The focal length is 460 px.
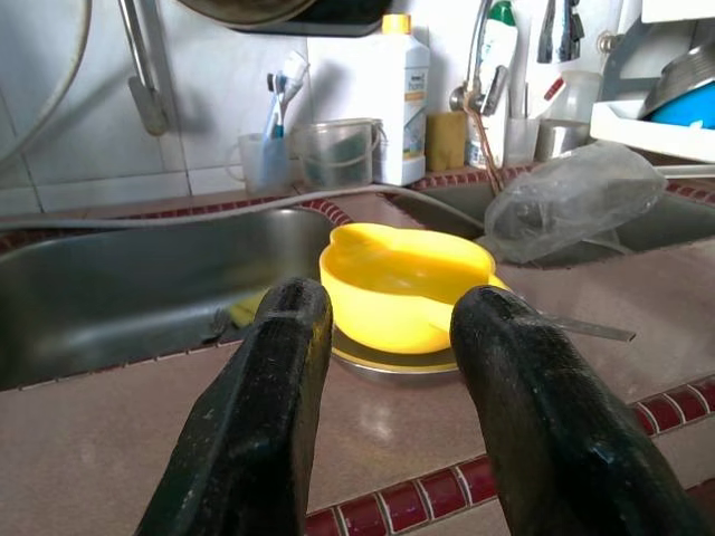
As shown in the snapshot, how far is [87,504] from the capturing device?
20.1cm

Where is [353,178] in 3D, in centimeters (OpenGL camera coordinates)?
(-1.2, 11.7, -61.0)

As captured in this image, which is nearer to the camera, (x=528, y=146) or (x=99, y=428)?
(x=99, y=428)

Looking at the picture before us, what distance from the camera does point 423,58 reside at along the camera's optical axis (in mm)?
617

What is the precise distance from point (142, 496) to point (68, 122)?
52.6cm

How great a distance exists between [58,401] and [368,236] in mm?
223

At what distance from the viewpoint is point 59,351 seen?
21.02 inches

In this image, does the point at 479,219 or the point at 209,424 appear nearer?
the point at 209,424

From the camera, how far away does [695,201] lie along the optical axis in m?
0.620

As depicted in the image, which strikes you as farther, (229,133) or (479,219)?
(479,219)

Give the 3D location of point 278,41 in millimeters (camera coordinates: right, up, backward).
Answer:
(-114, 305, -617)

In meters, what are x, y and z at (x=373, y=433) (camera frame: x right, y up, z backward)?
(0.006, -0.088, -0.235)

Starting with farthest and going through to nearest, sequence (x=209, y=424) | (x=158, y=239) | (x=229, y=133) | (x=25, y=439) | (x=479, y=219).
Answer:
(x=479, y=219) → (x=229, y=133) → (x=158, y=239) → (x=25, y=439) → (x=209, y=424)

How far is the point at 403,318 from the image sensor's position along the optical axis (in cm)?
24.1

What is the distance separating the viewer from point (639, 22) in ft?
2.562

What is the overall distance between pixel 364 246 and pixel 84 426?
207mm

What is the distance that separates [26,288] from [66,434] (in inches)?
14.04

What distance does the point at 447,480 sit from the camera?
0.209 metres

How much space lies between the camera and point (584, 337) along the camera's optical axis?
30.4cm

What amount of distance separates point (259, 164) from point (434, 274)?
371 mm

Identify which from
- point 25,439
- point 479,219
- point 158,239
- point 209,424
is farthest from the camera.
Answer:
point 479,219

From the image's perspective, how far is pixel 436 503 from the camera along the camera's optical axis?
203 mm

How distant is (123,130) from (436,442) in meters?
0.565
